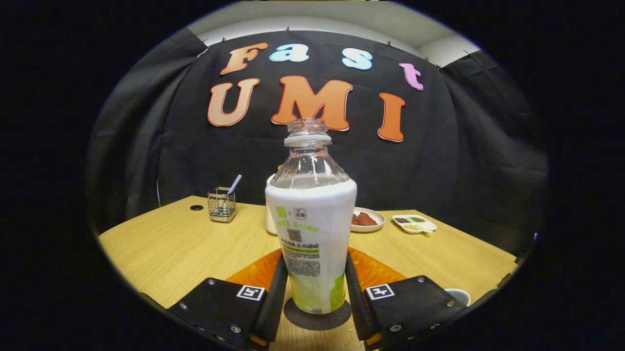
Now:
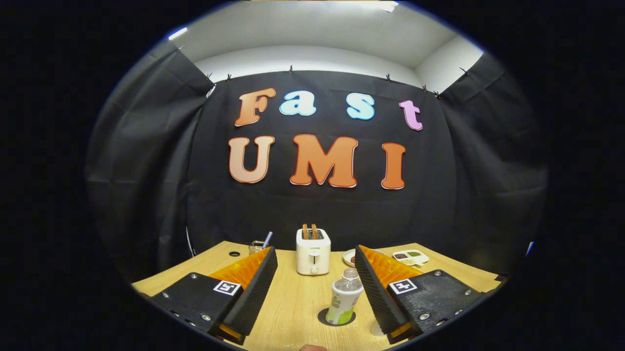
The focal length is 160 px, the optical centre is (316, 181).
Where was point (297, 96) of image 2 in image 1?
[289, 48]
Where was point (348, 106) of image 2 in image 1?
[344, 57]
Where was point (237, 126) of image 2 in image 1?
[222, 74]
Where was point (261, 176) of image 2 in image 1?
[240, 117]
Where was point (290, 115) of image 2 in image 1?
[280, 61]
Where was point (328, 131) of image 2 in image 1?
[320, 75]
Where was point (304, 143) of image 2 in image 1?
[291, 83]
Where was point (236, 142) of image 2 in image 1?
[218, 88]
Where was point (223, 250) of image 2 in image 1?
[185, 204]
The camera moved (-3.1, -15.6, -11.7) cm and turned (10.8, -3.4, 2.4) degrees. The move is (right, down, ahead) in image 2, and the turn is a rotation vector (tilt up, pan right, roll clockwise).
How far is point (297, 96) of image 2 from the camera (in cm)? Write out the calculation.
Match in image 1: (289, 48)
Lens distortion: too large to triangulate
Estimated depth ≈ 86.5 cm
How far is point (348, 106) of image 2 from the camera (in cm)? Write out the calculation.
Match in image 1: (344, 57)
Lens distortion: too large to triangulate
Estimated depth ≈ 86.1 cm
